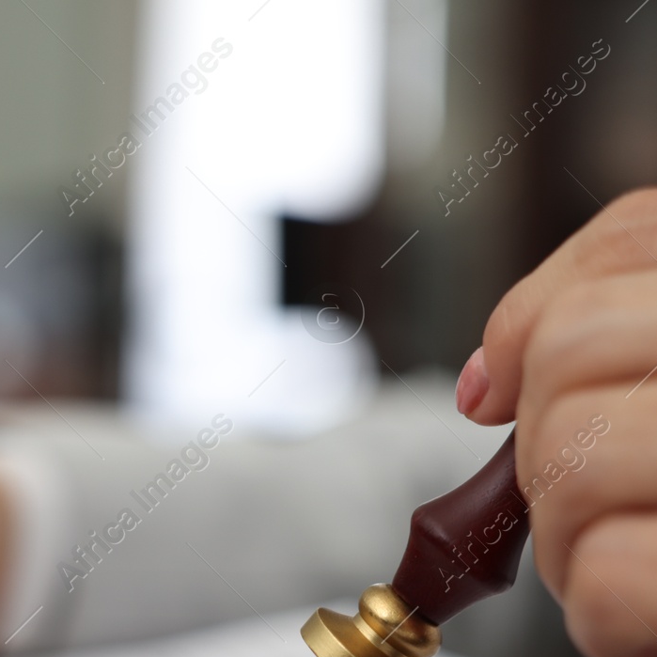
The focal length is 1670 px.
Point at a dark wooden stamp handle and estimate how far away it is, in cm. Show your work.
Pixel: (465, 541)
Endpoints: (417, 616), (515, 436)
Size in the image = √((515 - 417)² + (616 - 436)²) = 205 px
Actual size ≈ 3.8 cm
Depth = focal length · actual size / size in the image = 1670 · 3.8 / 205 = 31.0 cm
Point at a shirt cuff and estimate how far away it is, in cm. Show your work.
Pixel: (28, 543)
Endpoints: (24, 443), (29, 649)
Size in the image = √((29 - 24)² + (649 - 443)²) = 206 px
Actual size ≈ 6.4 cm
Depth = focal length · actual size / size in the image = 1670 · 6.4 / 206 = 51.9 cm
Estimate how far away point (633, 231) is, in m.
0.309
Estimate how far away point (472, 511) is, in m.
0.313
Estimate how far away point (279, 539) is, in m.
0.595
